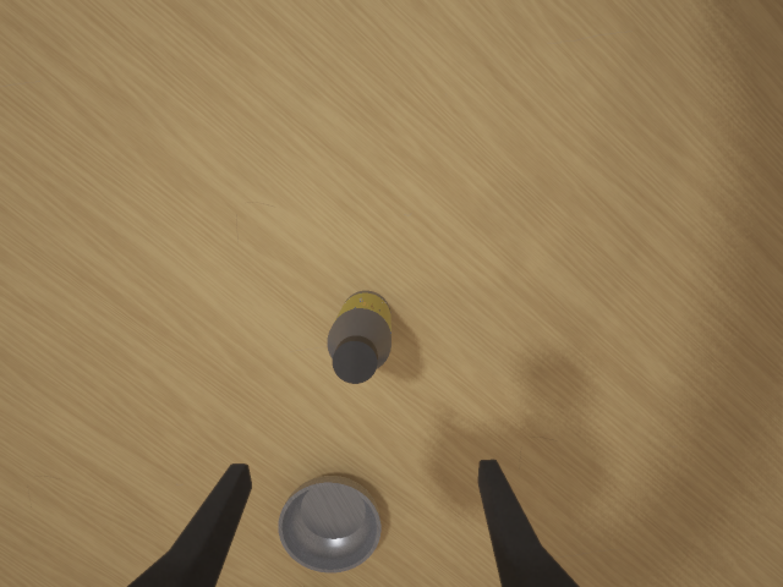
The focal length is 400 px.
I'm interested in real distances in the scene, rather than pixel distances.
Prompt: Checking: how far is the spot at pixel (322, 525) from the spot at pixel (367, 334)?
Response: roughly 10.9 inches

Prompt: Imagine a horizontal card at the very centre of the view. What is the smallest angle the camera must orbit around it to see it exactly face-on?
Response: roughly 10°

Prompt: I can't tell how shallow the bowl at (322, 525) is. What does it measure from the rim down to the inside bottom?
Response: roughly 1.0 inches

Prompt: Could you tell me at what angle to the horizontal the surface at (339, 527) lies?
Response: roughly 0°

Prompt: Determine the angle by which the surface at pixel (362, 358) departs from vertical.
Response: roughly 90°

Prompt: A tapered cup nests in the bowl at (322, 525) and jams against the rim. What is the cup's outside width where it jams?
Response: roughly 3.8 inches

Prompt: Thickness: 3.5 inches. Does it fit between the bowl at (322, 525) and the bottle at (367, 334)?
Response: yes

